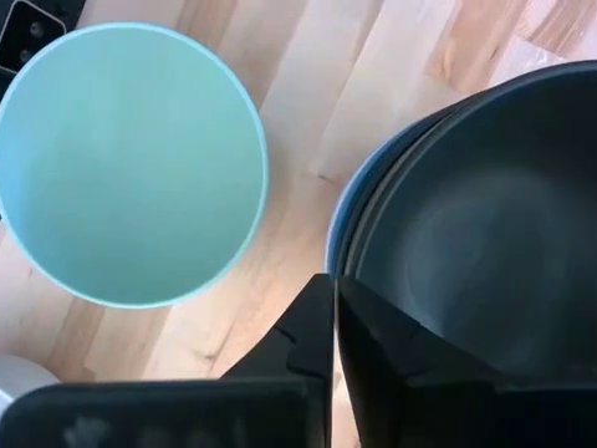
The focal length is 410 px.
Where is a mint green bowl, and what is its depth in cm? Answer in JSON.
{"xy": [129, 149], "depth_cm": 26.5}
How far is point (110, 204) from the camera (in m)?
0.262
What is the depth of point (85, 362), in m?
0.297
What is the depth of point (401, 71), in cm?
27.2
